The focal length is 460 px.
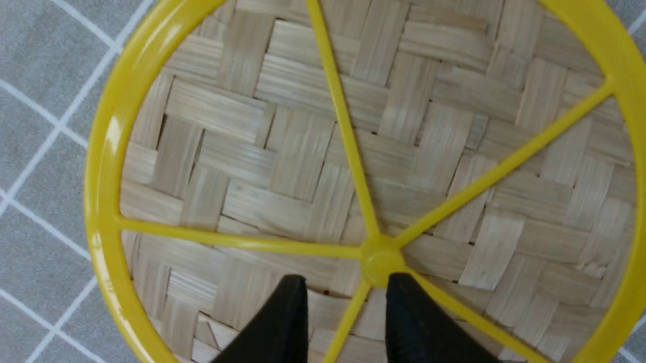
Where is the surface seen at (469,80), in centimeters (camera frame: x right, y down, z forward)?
(4.6, -3.6, 15.3)

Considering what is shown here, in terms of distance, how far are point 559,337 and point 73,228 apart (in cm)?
20.2

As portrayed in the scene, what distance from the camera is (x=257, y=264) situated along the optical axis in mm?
167

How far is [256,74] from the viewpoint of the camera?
0.16 metres

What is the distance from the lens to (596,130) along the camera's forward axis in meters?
0.16

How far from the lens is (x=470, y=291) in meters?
0.17

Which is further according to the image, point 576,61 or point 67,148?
point 67,148

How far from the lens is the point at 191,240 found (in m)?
0.17

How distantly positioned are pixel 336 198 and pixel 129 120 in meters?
0.08

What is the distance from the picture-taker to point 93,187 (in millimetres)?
172

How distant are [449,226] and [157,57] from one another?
0.12m

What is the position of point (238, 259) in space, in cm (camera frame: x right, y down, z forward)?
(-3.4, 2.5, 16.7)

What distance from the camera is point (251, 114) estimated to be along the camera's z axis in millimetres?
157

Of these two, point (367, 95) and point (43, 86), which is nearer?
point (367, 95)

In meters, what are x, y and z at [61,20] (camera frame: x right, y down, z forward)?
(-0.102, -0.064, 0.173)

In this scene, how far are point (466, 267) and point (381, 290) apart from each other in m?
0.03

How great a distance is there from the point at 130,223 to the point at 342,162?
84 millimetres

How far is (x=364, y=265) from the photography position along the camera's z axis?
0.15m

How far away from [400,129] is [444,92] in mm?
19

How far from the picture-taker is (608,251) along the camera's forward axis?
0.558 ft

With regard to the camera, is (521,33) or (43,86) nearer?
(521,33)
